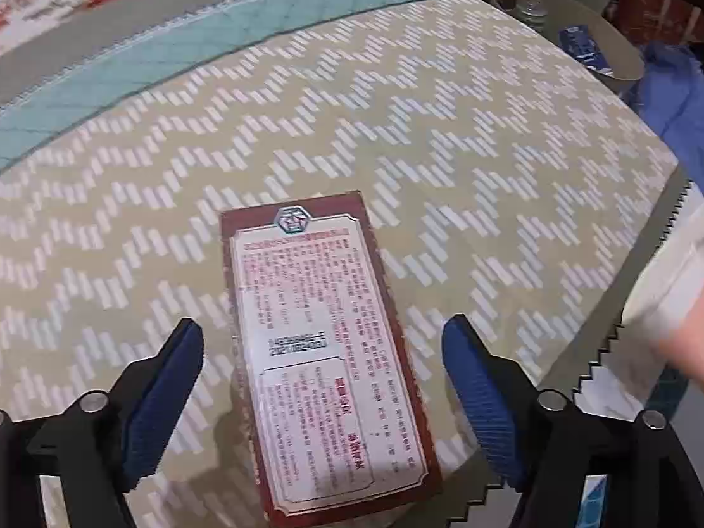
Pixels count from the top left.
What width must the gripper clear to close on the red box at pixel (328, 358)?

Roughly 2.6 in.

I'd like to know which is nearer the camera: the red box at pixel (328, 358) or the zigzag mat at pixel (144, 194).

The red box.

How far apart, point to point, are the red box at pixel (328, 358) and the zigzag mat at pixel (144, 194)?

Roughly 4.8 in.

